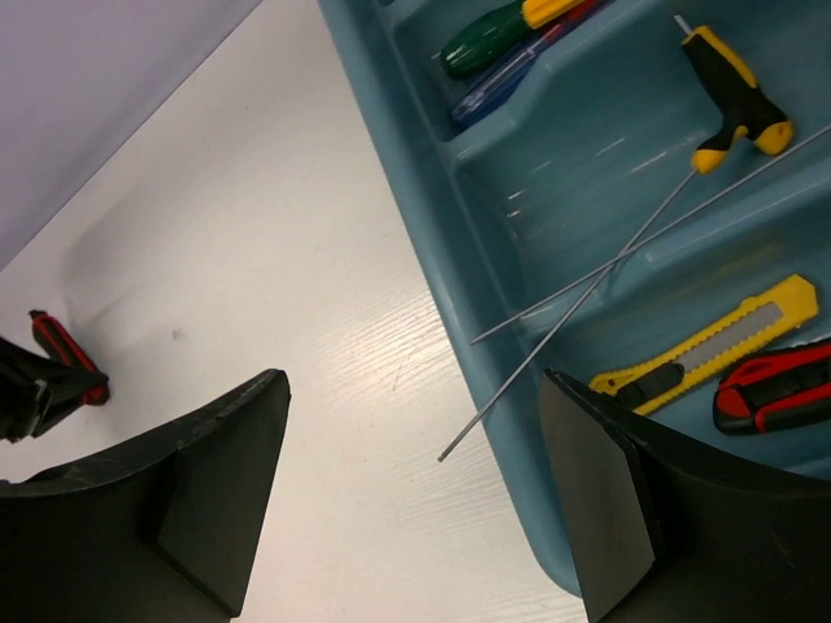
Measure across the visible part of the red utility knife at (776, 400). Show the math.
Real size ≈ 3.9 cm
Edges: (766, 353), (783, 429)
Size in pixels = √((783 - 766)² + (429 - 353)²) = 78 px
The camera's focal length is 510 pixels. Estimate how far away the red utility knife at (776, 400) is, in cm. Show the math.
Depth = focal length · real size / size in pixels = 510 · 3.9 / 78 = 25.5 cm
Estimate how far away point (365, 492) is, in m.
0.402
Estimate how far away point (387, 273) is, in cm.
40.6
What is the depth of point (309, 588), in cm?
42.3
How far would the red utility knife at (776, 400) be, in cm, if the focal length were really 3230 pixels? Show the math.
Depth = focal length · real size / size in pixels = 3230 · 3.9 / 78 = 161.5 cm
